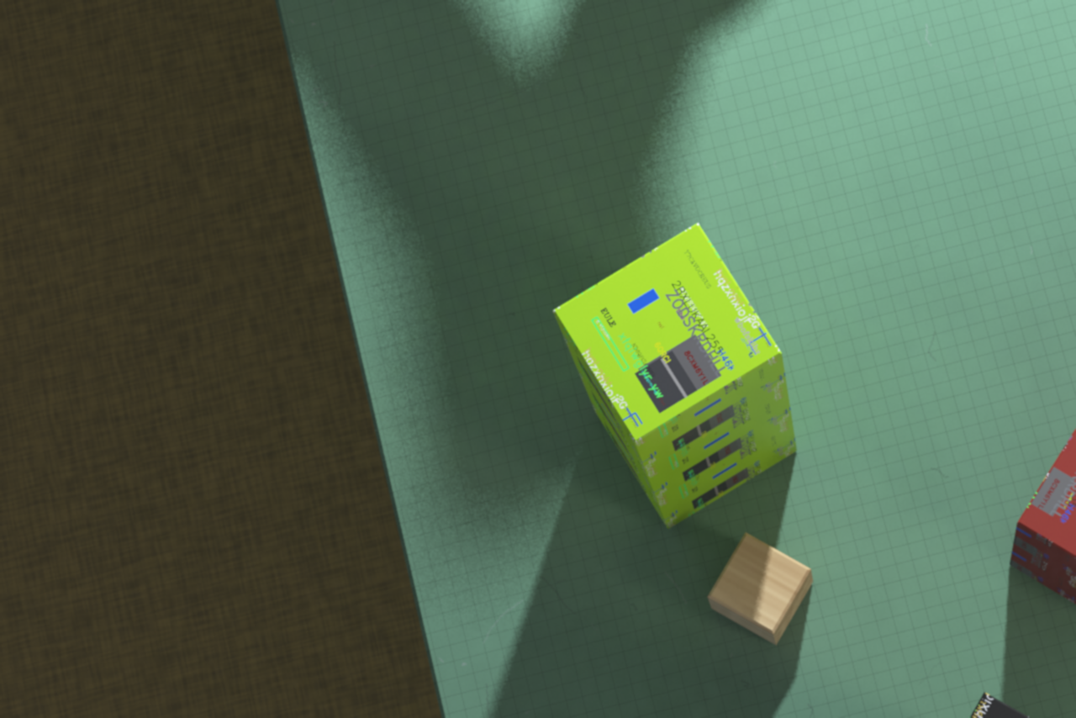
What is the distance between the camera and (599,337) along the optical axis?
1.352 metres

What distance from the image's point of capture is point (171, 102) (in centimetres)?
229.6

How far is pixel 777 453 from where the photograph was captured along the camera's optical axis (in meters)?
1.512

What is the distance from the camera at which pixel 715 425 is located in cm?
139.2

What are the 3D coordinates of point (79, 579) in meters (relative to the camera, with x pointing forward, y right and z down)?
(2.217, -0.322, 0.155)

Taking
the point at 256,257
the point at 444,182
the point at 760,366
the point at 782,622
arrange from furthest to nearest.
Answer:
the point at 256,257
the point at 444,182
the point at 782,622
the point at 760,366

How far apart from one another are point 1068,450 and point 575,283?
0.279m

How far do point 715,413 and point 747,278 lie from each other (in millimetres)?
195

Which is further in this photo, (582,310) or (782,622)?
(782,622)

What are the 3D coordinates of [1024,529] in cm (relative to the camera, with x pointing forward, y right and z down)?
(140.7, 21.7, 7.6)

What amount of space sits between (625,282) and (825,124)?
25.1cm

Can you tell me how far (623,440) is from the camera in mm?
1431

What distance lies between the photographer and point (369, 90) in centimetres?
160.0

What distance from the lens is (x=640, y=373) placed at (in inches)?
52.99

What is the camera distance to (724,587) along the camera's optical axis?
4.863 feet

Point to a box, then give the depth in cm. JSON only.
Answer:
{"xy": [681, 374], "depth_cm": 134.4}

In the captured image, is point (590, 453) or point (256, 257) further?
point (256, 257)

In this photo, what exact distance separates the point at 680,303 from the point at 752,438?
12.5 centimetres
